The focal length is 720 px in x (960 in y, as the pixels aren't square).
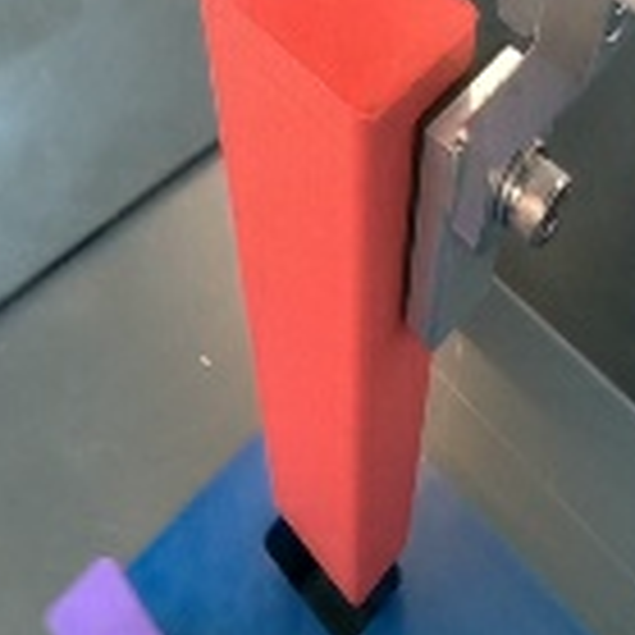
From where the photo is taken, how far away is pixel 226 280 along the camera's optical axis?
1.246 feet

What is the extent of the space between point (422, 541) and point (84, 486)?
163 mm

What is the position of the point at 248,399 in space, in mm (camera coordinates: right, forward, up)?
(-33, 341, -30)

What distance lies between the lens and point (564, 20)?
9.9 cm

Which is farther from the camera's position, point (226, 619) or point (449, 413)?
point (449, 413)

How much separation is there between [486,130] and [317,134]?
0.082 feet

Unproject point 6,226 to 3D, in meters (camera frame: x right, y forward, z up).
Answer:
(-0.166, 0.382, 0.036)

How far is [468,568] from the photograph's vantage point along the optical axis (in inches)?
9.33

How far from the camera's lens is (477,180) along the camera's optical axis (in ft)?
0.352

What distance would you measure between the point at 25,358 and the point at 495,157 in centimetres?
31.3

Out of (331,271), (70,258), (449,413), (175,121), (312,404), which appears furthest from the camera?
(175,121)

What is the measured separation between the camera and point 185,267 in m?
0.387

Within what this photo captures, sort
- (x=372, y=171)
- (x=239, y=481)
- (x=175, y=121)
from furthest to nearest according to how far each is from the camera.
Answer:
(x=175, y=121) → (x=239, y=481) → (x=372, y=171)

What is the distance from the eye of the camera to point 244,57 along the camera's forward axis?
11.6cm

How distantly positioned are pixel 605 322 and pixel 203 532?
194mm

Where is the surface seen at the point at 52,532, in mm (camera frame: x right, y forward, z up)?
(-117, 312, -71)

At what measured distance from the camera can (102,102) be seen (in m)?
0.406

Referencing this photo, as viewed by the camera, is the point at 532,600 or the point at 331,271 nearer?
the point at 331,271

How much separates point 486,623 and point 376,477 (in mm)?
81

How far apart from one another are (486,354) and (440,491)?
0.342ft

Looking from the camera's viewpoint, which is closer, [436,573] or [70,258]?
[436,573]

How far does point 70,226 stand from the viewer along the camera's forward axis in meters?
0.395

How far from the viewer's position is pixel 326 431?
0.164 metres
